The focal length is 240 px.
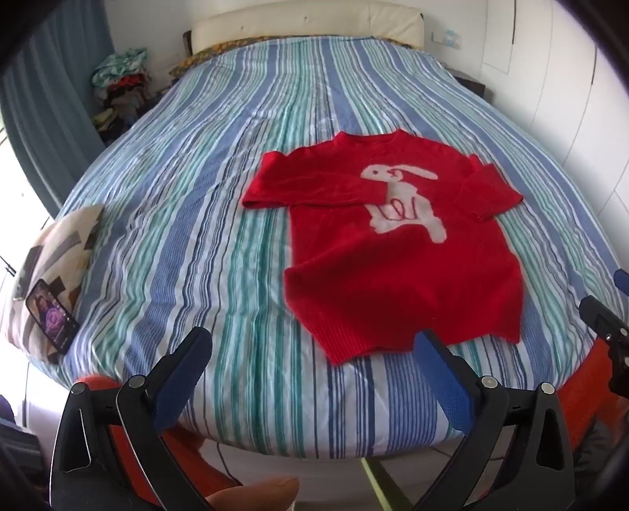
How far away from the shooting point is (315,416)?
199 millimetres

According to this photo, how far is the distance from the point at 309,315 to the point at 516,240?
13.58 inches

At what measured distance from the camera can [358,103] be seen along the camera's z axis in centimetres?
67.9

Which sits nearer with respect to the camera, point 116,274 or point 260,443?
point 260,443

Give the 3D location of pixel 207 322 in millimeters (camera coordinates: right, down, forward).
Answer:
(-128, 79, 277)

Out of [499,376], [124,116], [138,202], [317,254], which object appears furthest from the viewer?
[124,116]

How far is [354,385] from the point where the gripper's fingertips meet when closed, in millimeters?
128

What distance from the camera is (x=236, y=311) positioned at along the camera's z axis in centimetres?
28.4

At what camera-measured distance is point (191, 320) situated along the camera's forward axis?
283mm

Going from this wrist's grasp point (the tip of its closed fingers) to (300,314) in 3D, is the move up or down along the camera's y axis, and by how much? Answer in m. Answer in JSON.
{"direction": "down", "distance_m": 0.027}

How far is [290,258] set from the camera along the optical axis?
0.32 meters

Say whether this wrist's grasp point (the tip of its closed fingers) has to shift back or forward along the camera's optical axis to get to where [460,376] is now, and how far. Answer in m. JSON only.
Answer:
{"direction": "back", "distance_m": 0.063}

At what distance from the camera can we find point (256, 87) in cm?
98.6

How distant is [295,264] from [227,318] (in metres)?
0.11

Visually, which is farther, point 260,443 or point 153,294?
point 153,294

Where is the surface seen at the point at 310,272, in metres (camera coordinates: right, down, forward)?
(0.000, 0.017, 0.298)

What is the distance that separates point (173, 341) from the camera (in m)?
0.26

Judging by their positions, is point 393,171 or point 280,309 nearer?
point 280,309

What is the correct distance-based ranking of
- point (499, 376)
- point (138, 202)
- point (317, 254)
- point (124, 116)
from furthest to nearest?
point (124, 116), point (138, 202), point (317, 254), point (499, 376)

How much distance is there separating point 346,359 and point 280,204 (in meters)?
0.26

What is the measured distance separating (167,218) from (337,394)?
430 mm

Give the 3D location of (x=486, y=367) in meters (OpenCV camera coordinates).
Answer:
(0.192, 0.118, 0.194)

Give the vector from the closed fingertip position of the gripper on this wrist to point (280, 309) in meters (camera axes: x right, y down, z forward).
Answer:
(-0.035, 0.023, 0.147)

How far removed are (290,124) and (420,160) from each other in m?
0.37

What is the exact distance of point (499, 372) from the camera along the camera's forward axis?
0.19m

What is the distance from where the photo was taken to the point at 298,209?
37.1 centimetres

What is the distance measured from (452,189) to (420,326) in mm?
256
